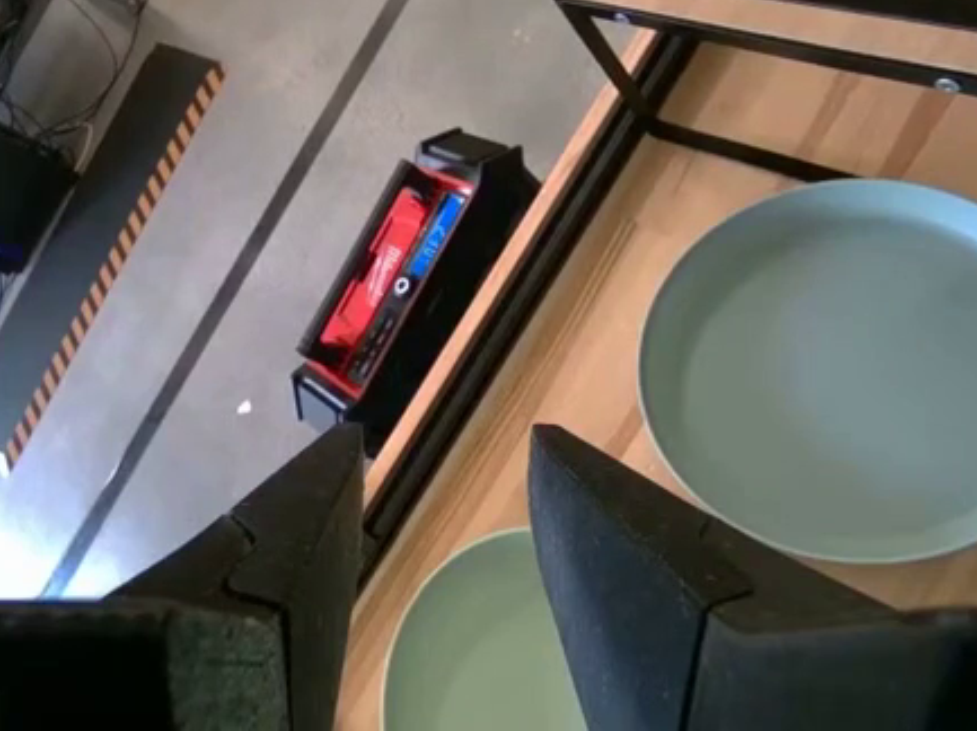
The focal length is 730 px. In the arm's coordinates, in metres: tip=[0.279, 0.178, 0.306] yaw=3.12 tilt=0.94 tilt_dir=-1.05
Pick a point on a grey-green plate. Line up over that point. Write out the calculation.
Grey-green plate: at (872, 350)
Going straight down, the gripper lands at: (798, 591)
Gap right in the image ~ 0.056 m
Gap up in the image ~ 0.109 m
Image right, in the arm's axes = (cos(yaw), sin(yaw)) = (cos(3.12), sin(3.12)) = (-1.000, 0.022)
Image up, in the arm's axes = (-sin(yaw), cos(yaw)) = (-0.022, -1.000)
Move = gap right * image right + gap up * image up = 0.056 * (-1.000, 0.022) + 0.109 * (-0.022, -1.000) = (-0.058, -0.108) m
Goal = tip + move = (0.279, 0.178) + (-0.058, -0.108) = (0.221, 0.070) m
Distance to move = sqrt((-0.058)**2 + (-0.108)**2) = 0.123 m
Already lined up (within 0.02 m)? 0.123 >= 0.02, so no
